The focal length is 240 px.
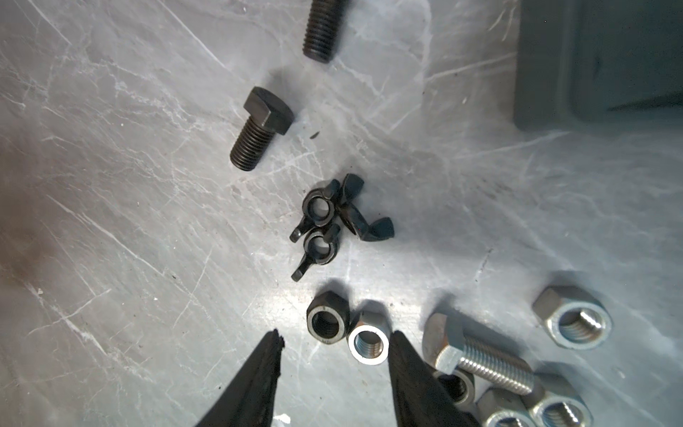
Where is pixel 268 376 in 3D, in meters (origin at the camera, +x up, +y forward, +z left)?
(-0.052, 0.079, 0.021)

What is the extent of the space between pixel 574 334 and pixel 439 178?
0.093 meters

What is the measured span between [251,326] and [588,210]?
200 mm

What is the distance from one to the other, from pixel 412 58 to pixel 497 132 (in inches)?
2.08

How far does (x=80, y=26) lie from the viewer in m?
0.164

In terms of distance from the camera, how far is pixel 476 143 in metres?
0.118

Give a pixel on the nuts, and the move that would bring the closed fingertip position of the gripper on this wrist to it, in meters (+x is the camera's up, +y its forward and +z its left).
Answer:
(368, 342), offset (-0.024, 0.047, -0.021)

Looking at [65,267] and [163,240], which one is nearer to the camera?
[163,240]

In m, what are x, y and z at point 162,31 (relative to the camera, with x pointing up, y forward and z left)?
(0.103, 0.149, 0.107)

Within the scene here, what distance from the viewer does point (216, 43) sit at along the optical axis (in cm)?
14.2

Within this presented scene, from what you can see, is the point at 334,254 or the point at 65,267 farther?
the point at 65,267

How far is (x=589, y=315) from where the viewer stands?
111 mm

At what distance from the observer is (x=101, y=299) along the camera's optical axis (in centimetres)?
20.1

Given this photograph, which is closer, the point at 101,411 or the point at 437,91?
the point at 437,91

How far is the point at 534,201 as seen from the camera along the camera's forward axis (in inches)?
4.55

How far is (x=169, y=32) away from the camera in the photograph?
0.149 meters

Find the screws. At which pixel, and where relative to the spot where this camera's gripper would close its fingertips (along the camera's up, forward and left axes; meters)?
(262, 129), offset (0.088, 0.029, 0.036)

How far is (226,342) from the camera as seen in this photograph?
175mm

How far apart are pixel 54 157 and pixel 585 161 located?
34.5cm
